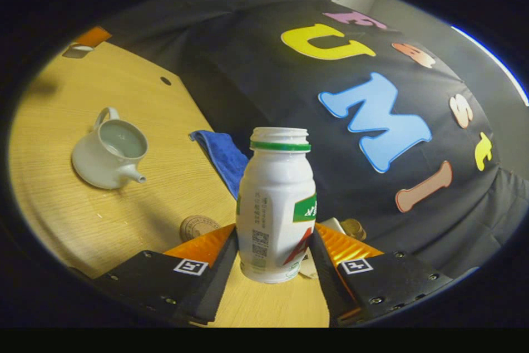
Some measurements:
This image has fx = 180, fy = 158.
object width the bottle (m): 0.051
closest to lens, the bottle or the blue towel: bottle
